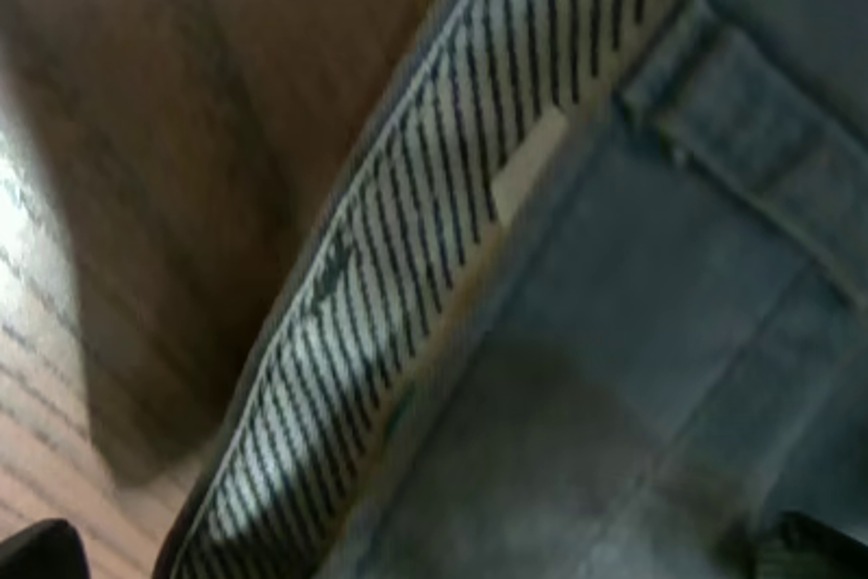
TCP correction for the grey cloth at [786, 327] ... right by 5 centimeters and up by 3 centimeters
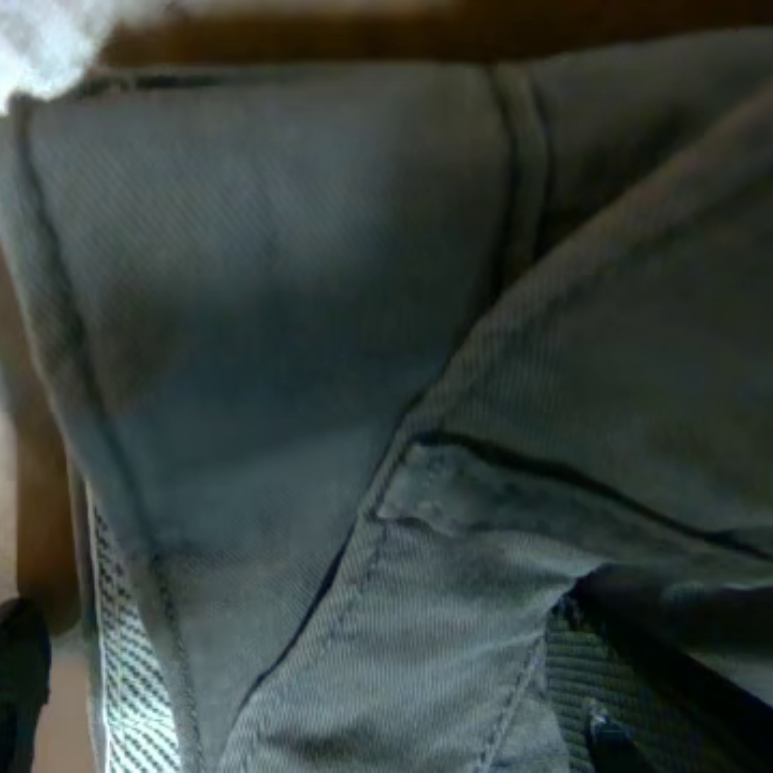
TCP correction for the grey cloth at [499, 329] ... right by 2 centimeters and up by 5 centimeters
